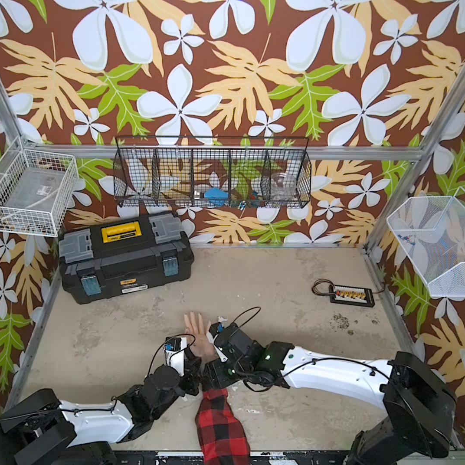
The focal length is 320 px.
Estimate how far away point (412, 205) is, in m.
1.030
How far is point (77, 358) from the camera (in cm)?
94.2
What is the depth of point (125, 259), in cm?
96.2
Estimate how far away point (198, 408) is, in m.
0.836
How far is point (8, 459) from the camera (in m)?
0.430
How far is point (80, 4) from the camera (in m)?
0.696
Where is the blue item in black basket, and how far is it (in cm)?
(217, 197), 95.8 cm
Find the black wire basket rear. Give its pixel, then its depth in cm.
(164, 172), 99.5 cm
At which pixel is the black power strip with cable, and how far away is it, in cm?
(352, 296), 107.0 cm
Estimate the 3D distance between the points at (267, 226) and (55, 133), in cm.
76.1
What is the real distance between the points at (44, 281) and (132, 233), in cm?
38.0
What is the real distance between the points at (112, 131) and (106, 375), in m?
0.701
